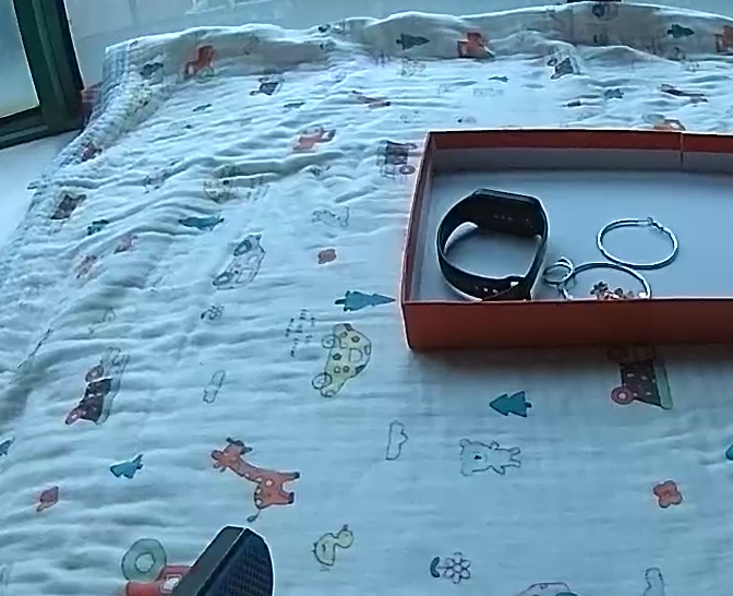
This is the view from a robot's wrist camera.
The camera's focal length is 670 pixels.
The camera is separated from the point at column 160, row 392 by 34 cm.
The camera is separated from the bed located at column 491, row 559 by 24 cm.
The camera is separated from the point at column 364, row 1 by 67 cm.
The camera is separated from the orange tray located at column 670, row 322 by 31 cm.
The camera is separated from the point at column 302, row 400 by 32 cm.
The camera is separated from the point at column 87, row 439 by 33 cm.
